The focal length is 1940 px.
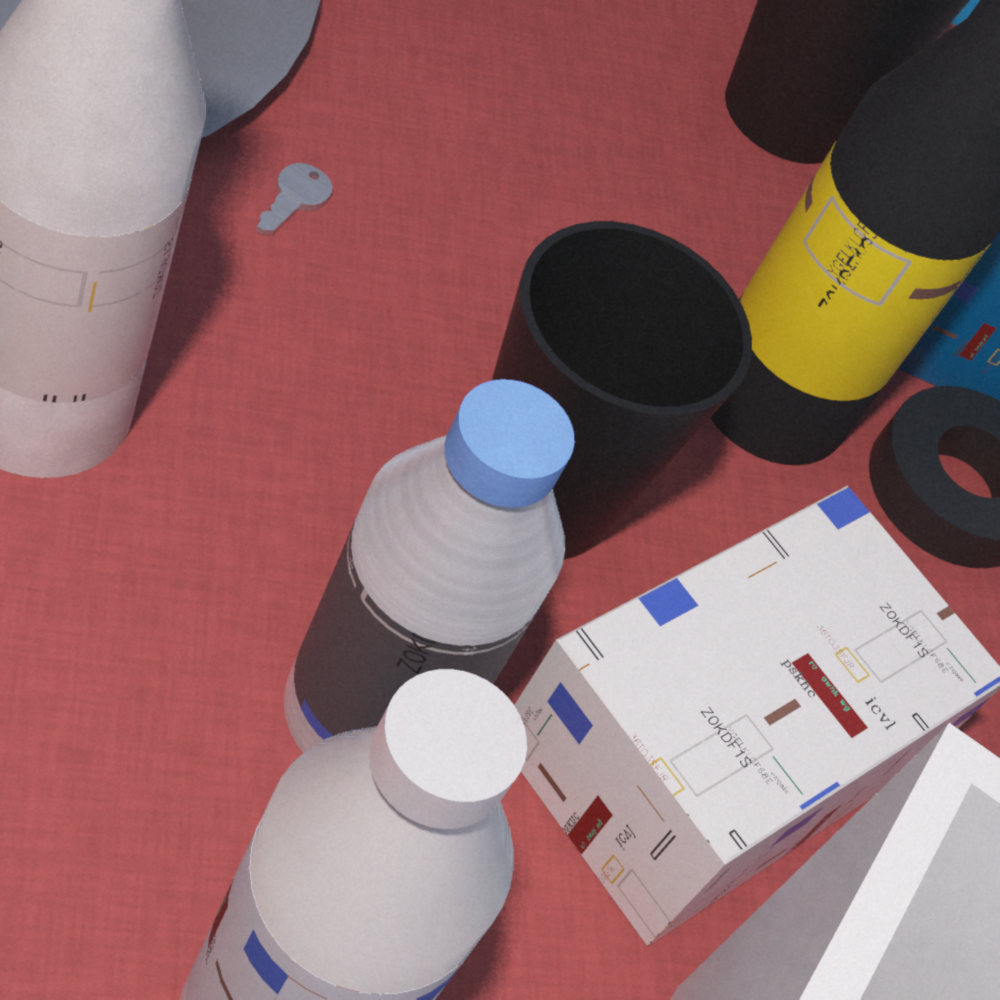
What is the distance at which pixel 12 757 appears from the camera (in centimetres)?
55.1

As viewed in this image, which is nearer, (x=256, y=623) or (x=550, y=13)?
(x=256, y=623)

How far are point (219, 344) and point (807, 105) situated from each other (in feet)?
0.872

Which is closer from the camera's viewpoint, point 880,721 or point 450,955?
point 450,955

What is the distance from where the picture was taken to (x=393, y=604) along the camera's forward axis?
1.655 feet

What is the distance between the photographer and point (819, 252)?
2.069 feet

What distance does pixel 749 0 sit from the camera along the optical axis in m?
0.850

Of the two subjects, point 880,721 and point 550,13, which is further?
point 550,13

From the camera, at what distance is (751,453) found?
700mm

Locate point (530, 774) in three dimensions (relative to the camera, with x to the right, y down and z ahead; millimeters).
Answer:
(9, 84, 593)

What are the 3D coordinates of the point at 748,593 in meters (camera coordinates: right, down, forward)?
(0.075, 0.028, 0.583)

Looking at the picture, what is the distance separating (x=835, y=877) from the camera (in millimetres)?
444

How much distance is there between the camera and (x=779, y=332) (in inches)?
25.94

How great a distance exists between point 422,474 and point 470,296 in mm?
220

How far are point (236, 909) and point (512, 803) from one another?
15.3 centimetres

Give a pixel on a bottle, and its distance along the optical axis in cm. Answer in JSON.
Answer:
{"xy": [438, 562], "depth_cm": 49.2}

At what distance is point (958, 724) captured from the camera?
0.612 metres

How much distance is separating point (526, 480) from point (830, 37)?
1.110 ft
